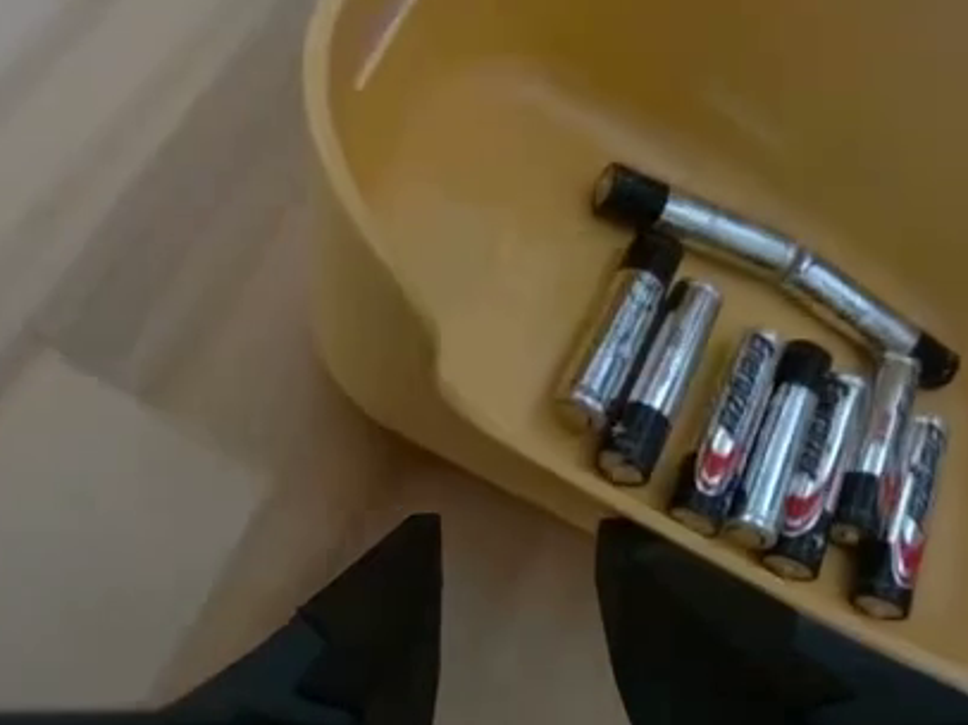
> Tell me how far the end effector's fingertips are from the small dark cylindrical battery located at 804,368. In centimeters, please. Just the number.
7.4
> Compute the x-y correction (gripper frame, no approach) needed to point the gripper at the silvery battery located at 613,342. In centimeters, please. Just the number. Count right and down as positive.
1.9, -2.0
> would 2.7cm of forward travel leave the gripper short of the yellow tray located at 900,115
Yes
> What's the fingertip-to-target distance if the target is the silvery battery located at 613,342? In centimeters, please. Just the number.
4.7
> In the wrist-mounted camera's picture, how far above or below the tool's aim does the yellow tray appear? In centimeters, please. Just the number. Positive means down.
-5.9
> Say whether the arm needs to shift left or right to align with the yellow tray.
right
